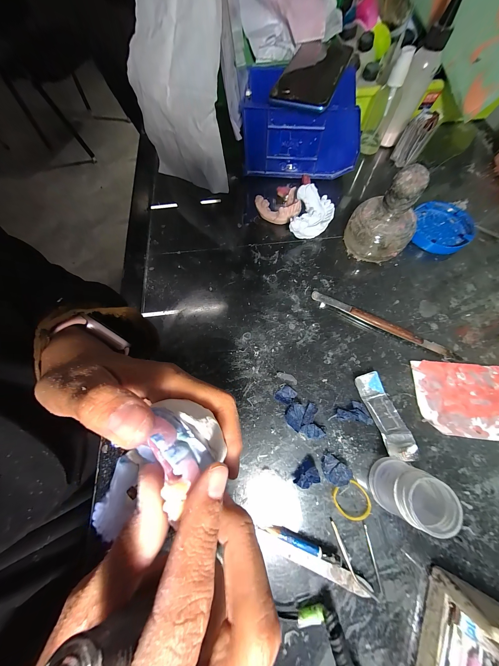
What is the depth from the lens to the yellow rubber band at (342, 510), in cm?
19.8
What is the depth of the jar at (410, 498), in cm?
17.9
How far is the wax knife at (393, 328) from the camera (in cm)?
25.3
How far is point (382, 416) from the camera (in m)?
0.215
